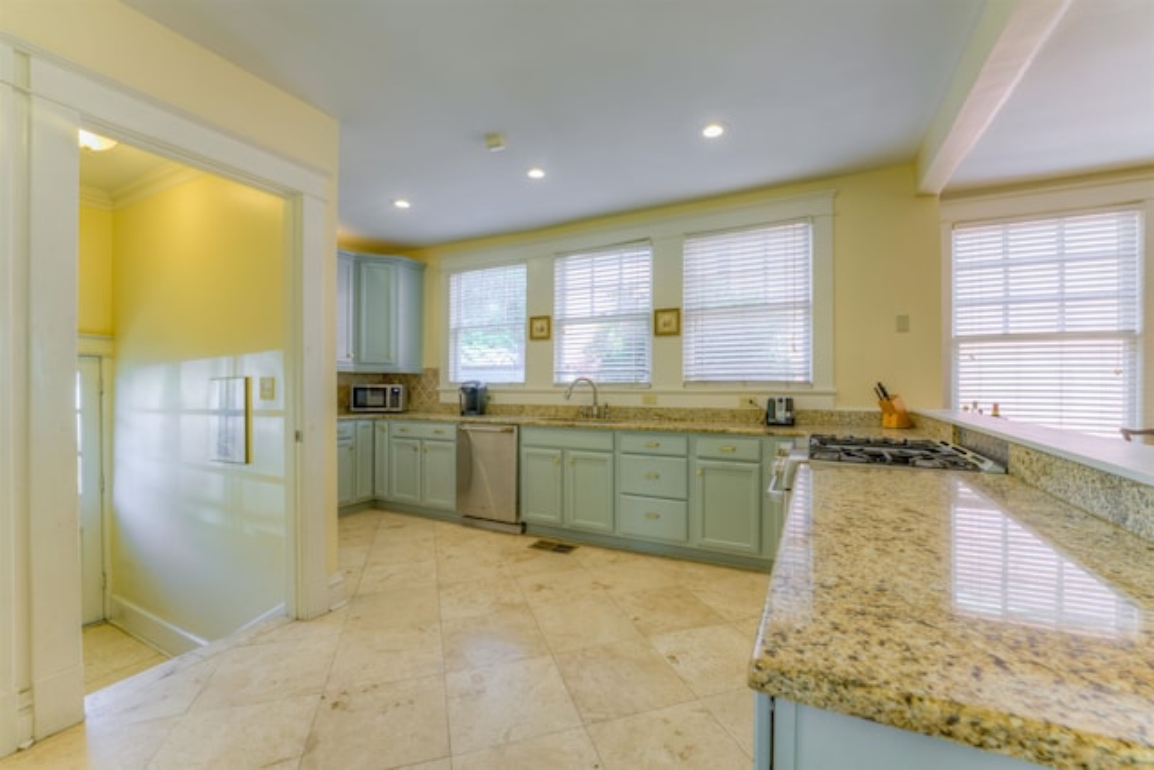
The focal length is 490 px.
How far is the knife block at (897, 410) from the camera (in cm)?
307.8
